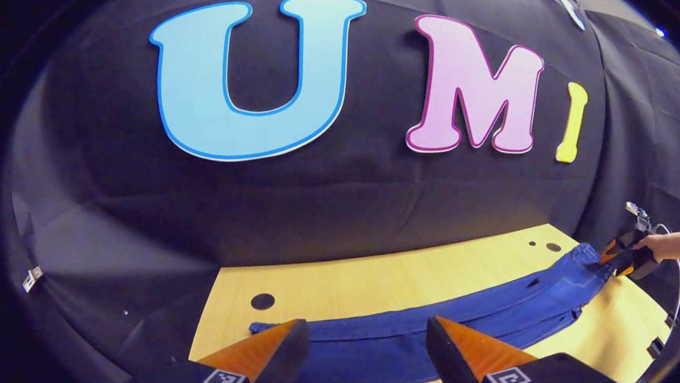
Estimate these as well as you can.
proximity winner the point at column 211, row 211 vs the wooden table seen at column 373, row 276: the point at column 211, row 211
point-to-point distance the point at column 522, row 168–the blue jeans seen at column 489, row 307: 40 centimeters
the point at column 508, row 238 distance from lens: 65 centimeters
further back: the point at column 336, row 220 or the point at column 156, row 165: the point at column 336, row 220
